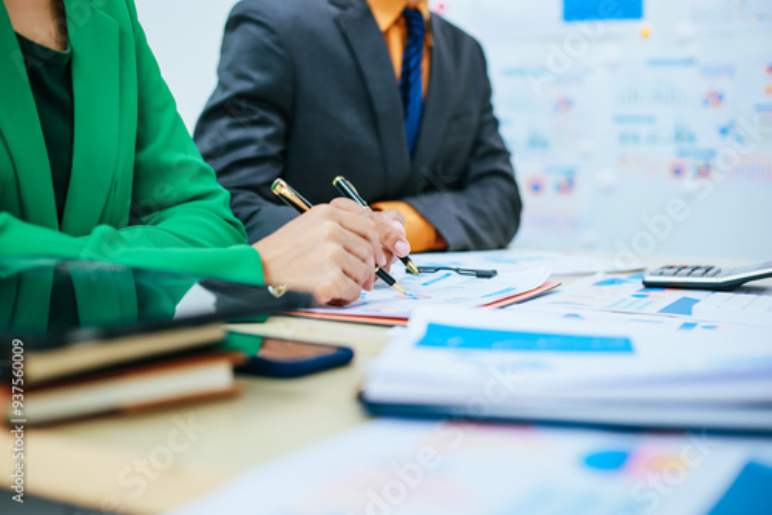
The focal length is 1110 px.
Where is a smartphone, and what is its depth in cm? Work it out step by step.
Pixel: (294, 358)
Opposite edges: (237, 367), (352, 355)
Size in pixels = sqrt((352 - 237)^2 + (367 - 355)^2) = 116 px
True size: about 10.0 cm
Depth = focal length * true size / size in pixels = 1110 * 10.0 / 116 = 95.7 cm
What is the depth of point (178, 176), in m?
1.400
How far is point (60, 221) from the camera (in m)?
1.302
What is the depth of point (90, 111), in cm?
129.6
